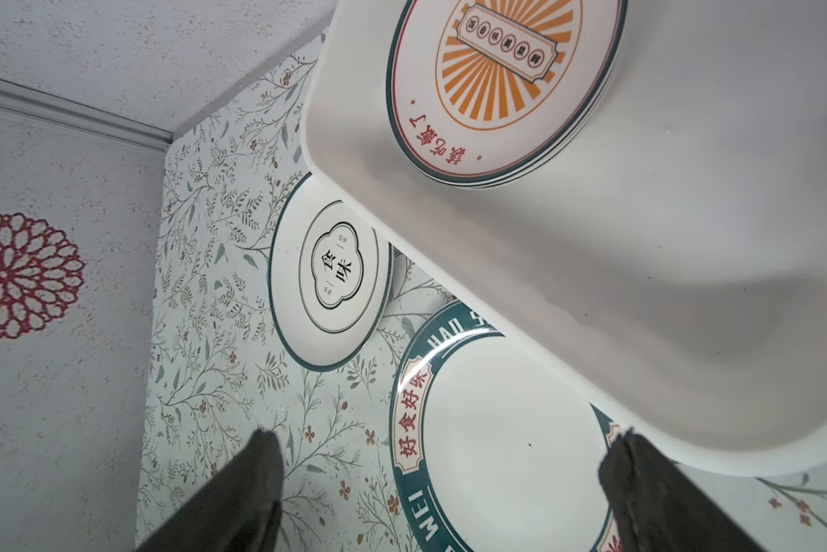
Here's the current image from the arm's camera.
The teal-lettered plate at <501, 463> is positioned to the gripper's right.
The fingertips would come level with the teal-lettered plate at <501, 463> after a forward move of 0.107 m.
